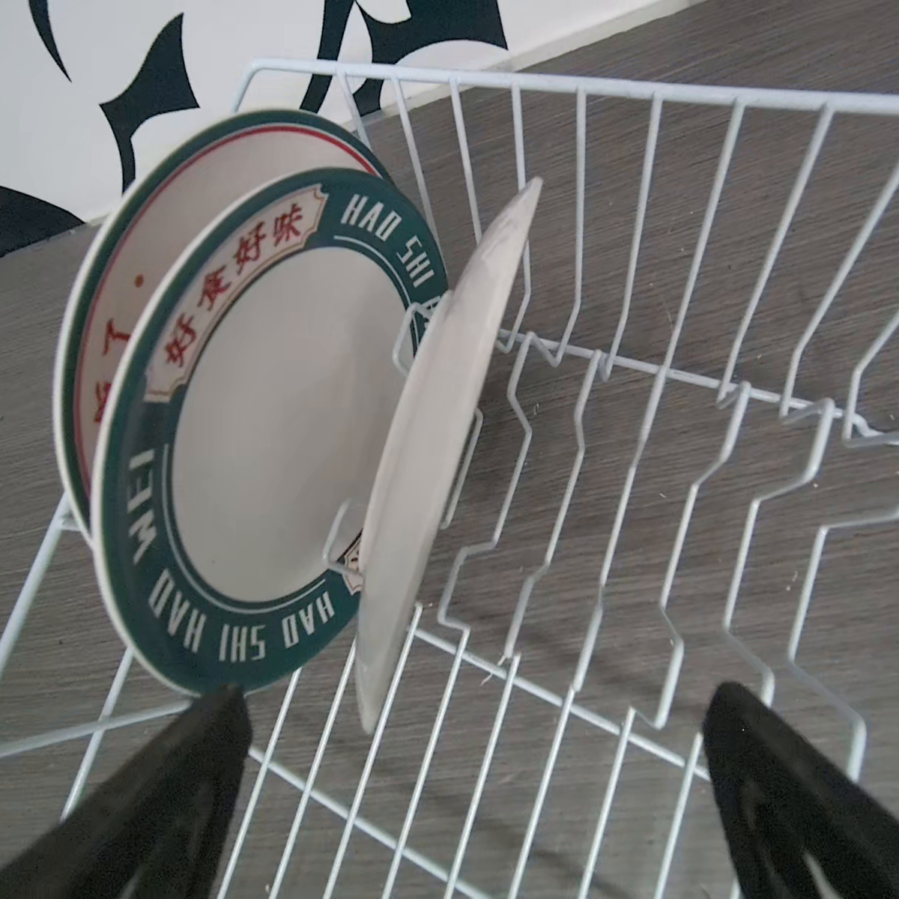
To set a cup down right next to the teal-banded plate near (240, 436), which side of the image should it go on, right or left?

left

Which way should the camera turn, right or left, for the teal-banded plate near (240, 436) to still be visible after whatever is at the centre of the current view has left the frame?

left

